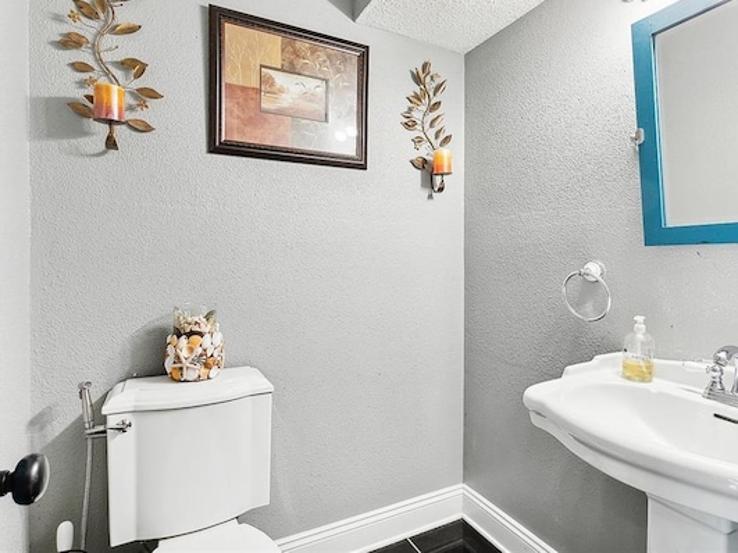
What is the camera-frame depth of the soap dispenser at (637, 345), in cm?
113.4
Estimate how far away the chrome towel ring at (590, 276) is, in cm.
129.9
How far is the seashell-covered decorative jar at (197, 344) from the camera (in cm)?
124.6
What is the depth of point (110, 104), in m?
1.16
